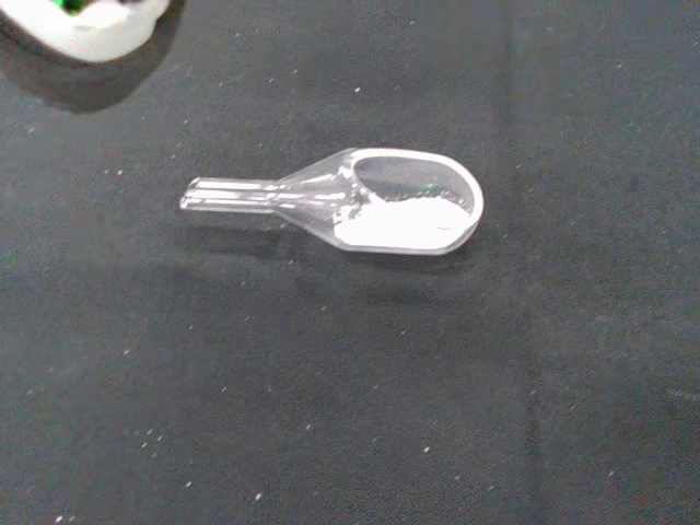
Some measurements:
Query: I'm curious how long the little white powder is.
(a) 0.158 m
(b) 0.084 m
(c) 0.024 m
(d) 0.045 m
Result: (d) 0.045 m
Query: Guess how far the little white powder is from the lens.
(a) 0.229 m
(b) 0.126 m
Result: (a) 0.229 m
